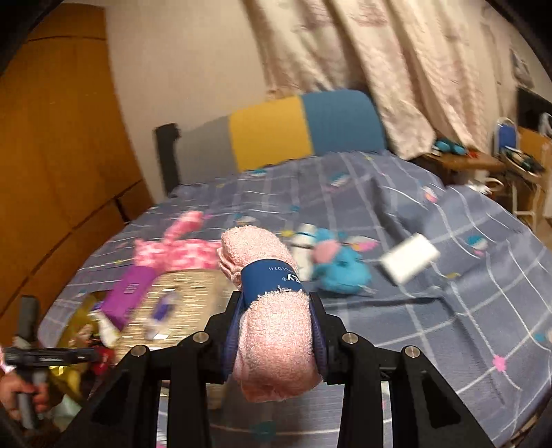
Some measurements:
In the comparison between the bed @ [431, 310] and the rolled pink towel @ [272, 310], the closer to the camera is the rolled pink towel.
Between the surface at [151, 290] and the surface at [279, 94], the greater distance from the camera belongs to the surface at [279, 94].
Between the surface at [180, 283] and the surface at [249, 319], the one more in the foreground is the surface at [249, 319].
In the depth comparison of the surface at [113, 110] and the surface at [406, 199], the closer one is the surface at [406, 199].
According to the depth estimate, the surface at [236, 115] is 958 millimeters from the camera.
